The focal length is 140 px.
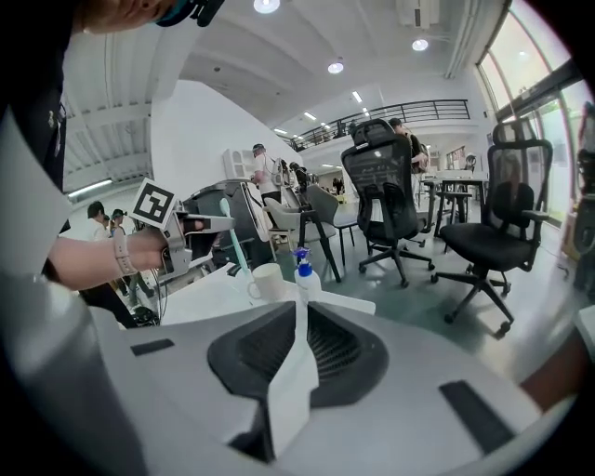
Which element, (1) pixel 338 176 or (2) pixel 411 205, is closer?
(2) pixel 411 205

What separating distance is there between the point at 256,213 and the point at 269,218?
180mm

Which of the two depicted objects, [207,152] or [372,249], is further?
[207,152]

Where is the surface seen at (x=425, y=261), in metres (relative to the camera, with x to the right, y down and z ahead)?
(1.146, 0.259, 1.054)

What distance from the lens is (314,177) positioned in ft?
10.424

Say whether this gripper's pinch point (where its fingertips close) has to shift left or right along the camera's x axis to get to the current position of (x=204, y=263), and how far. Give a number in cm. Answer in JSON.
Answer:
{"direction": "left", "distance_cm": 71.9}

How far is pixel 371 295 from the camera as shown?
2.935ft

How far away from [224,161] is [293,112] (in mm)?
4458

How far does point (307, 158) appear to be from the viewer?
224.21 inches

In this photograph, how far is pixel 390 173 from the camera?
74.3 cm

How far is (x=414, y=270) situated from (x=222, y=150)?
3.422 meters

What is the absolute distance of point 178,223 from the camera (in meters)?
0.181

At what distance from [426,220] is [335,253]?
1021 mm

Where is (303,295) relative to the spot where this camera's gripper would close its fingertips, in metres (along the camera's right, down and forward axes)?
(0.009, 0.079, 0.183)

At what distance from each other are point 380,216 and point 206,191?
1531 millimetres

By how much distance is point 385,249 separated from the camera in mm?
1251

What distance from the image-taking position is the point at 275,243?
209.6 cm

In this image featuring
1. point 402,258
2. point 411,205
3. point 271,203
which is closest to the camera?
point 411,205

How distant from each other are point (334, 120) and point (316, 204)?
5707 millimetres

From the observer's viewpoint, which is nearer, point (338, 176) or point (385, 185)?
point (385, 185)

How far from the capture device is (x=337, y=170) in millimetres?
5498

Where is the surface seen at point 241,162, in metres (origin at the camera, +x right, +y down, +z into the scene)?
(-1.185, -1.388, 2.409)

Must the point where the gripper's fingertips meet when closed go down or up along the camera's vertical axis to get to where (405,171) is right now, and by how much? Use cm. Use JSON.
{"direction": "up", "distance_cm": 40.6}

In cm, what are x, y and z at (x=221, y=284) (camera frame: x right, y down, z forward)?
(-34.2, 21.5, 52.5)

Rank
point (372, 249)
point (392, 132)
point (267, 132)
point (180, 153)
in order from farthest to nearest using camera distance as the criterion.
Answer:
point (267, 132) > point (180, 153) > point (372, 249) > point (392, 132)

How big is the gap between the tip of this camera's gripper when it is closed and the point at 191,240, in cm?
23.8

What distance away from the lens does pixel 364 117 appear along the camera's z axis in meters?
3.988
